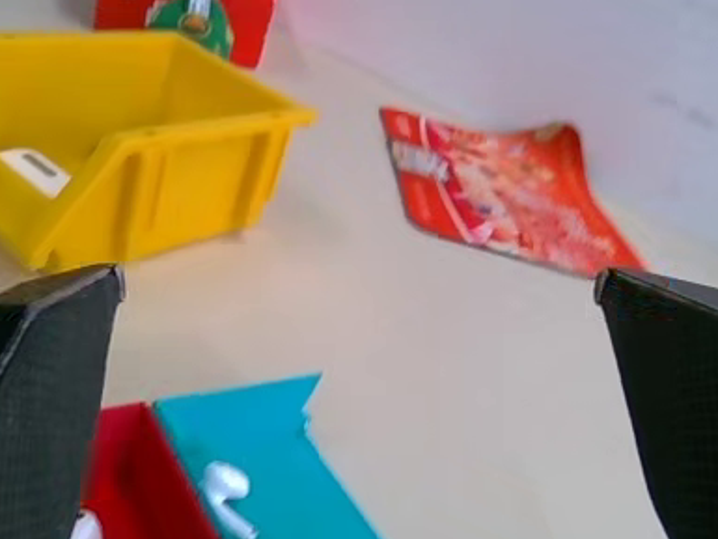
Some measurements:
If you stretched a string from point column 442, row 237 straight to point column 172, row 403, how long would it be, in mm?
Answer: 312
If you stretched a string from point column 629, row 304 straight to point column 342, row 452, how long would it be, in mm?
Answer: 230
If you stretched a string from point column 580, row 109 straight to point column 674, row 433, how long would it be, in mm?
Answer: 715
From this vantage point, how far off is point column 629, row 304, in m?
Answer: 0.098
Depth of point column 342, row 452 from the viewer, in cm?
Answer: 31.2
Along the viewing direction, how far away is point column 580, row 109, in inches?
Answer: 29.6
